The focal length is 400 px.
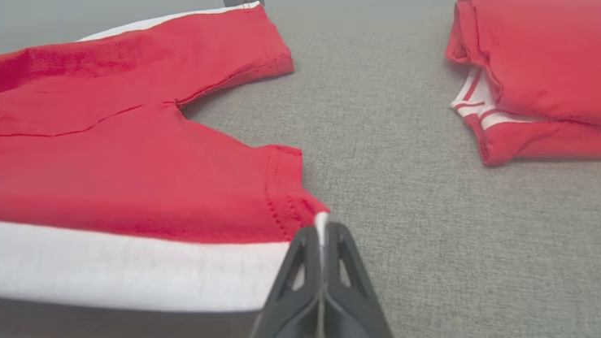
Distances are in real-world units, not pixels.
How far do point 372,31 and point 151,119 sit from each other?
202 millimetres

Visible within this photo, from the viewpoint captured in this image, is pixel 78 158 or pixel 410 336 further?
pixel 78 158

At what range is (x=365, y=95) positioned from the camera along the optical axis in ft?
0.901

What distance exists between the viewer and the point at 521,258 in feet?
0.582

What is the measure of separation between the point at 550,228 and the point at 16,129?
314 millimetres

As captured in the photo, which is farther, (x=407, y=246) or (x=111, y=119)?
(x=111, y=119)

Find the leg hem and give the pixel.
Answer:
(321, 227)

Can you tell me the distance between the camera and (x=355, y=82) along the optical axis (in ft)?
0.941

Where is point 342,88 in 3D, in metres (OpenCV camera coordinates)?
(0.030, -0.058, 0.284)

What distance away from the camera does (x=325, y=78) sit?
0.973 feet

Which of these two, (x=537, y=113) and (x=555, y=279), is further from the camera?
(x=537, y=113)

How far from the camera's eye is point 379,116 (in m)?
0.256

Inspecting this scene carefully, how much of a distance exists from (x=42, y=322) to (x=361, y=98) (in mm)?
219

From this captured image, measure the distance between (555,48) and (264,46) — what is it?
0.199m

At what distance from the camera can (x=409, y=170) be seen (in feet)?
0.723

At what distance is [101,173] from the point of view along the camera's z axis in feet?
0.674

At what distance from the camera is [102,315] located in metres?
0.189

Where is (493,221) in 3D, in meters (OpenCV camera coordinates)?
(0.094, 0.025, 0.192)
